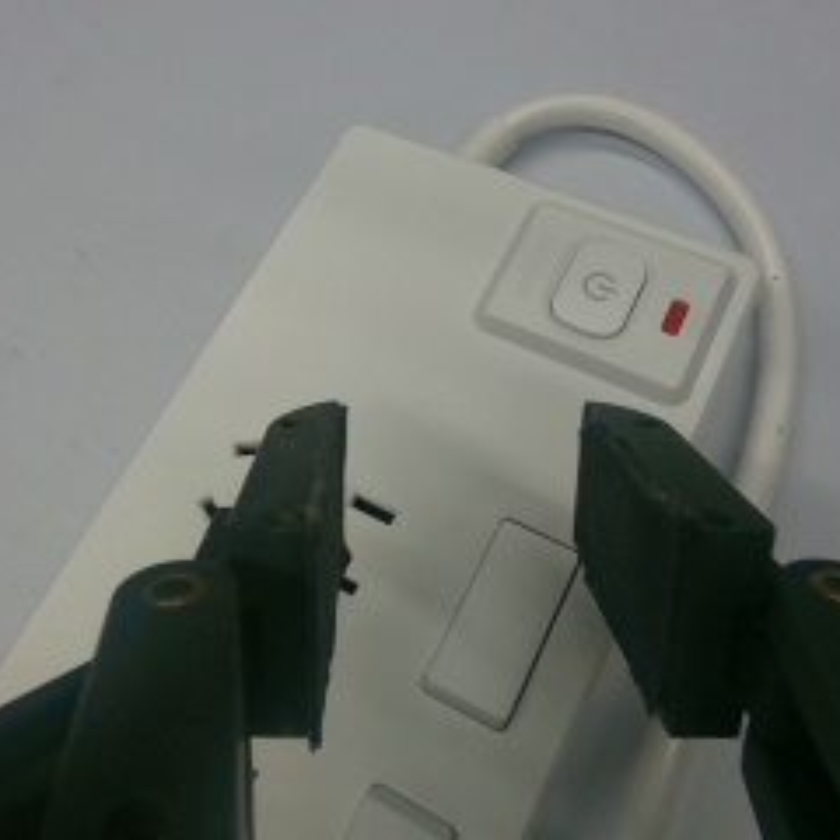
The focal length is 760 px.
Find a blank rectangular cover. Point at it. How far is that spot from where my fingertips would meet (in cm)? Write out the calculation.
Where the fingertips would meet: pixel (454, 463), depth ≈ 11.2 cm
Blank rectangular cover: pixel (502, 621), depth ≈ 11.5 cm
Ahead = object depth − fingertip depth = 11.5 − 11.2 = 0.3 cm
Right of the fingertips ≈ 0.8 cm
Down from the fingertips ≈ 2.4 cm
Straight-line distance = √(ahead² + right² + down²) = √(0.3² + 0.8² + 2.4²) = 2.5 cm
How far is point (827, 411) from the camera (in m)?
0.145
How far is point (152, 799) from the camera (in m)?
0.048
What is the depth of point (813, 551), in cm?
13.7
